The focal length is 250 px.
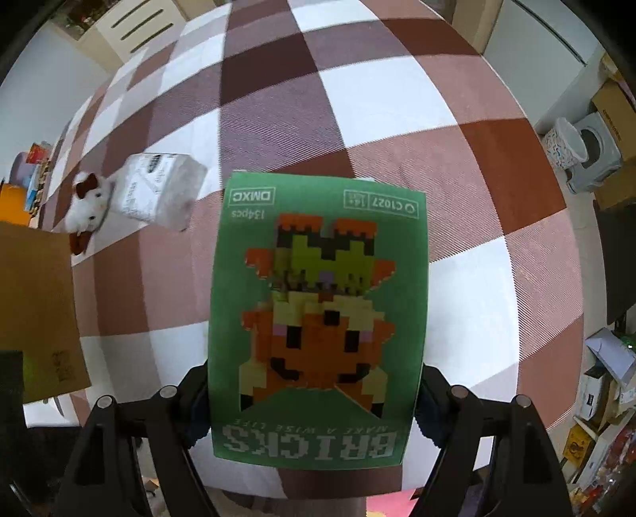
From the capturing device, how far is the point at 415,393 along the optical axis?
84 mm

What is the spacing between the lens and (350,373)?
0.08m

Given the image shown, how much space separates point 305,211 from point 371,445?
0.10 metres

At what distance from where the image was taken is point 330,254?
8.8 cm

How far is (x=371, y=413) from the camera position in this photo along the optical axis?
0.08 metres

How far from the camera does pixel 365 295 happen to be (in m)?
0.09

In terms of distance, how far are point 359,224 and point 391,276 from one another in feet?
0.07

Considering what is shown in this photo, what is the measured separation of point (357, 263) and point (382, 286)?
0.01m

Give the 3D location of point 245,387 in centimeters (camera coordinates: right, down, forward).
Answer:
(-2.5, 4.2, 8.2)

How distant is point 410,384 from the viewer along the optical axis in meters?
0.08

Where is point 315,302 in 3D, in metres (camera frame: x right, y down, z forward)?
(0.001, 0.009, 0.085)

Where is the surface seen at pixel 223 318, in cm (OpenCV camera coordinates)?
(-3.3, 1.6, 8.5)

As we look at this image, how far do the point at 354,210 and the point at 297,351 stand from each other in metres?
0.06

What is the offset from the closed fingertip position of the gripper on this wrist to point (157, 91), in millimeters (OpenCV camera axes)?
(-186, -254, 53)

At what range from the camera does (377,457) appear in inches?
3.17

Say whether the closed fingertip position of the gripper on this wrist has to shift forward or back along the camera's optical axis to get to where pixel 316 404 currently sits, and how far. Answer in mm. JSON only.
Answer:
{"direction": "back", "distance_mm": 47}

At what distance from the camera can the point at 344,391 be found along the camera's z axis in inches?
3.25

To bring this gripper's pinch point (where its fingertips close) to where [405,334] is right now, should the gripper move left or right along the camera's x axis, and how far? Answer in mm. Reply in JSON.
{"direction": "right", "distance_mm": 33}

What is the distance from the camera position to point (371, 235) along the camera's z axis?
0.291ft

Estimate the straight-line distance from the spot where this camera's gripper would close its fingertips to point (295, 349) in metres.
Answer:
0.05

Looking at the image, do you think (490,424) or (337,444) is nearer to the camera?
(490,424)

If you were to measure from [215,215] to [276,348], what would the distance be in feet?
0.36

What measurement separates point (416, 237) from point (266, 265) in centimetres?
5.8
